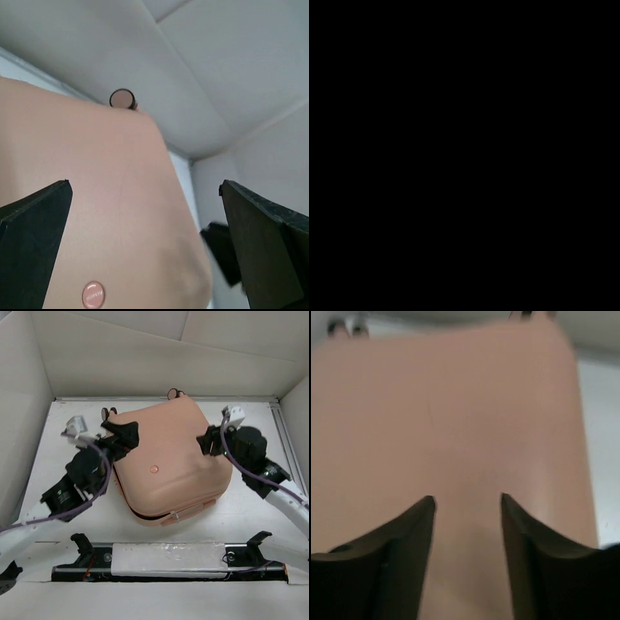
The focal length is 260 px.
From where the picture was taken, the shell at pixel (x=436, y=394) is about 0.261 m away.
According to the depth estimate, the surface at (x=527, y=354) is 0.262 m from the camera.
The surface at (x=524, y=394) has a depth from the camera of 0.240 m.
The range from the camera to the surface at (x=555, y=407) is 0.232 m.
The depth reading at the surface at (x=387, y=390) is 0.279 m.
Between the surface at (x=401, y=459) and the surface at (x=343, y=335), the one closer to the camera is the surface at (x=401, y=459).
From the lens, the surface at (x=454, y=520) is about 0.200 m away.
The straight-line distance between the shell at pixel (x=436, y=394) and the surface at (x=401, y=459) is 0.077 m.
